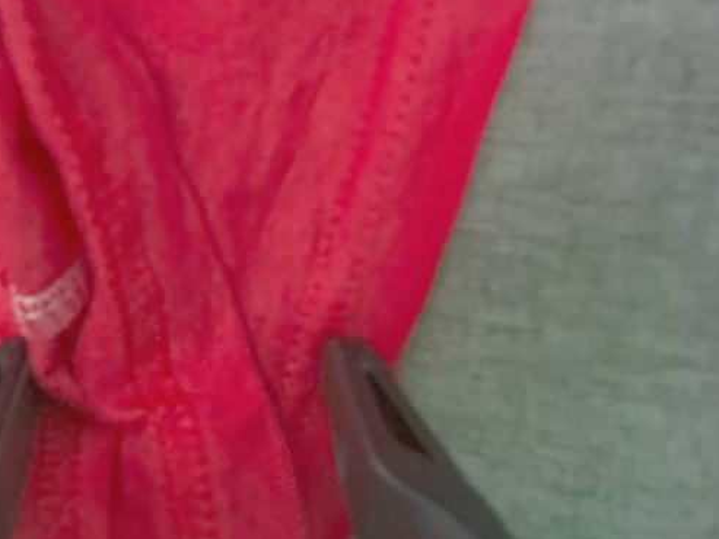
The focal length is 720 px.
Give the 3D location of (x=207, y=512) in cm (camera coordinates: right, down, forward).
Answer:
(-2.1, 3.4, 9.6)

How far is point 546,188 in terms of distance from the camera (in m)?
0.10

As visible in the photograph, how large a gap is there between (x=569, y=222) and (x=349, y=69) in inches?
1.35

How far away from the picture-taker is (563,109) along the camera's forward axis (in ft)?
0.32

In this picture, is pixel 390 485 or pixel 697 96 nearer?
pixel 390 485

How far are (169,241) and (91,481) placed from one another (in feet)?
0.12

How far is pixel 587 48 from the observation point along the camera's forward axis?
99 mm

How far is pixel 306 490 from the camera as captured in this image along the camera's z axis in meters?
0.10

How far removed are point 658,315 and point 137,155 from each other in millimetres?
70

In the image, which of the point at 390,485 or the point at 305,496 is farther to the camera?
the point at 305,496

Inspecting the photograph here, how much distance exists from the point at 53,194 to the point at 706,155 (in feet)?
0.27

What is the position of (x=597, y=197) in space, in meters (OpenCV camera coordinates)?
(0.028, -0.009, 0.099)

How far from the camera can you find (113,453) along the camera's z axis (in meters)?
0.10

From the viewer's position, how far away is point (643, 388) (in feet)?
0.33

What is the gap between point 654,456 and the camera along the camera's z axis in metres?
0.10

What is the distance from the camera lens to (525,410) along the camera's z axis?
9.9cm

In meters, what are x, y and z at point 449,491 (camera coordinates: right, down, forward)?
(0.009, 0.024, 0.080)

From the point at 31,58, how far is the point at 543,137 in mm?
67

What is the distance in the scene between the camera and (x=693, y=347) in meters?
0.10
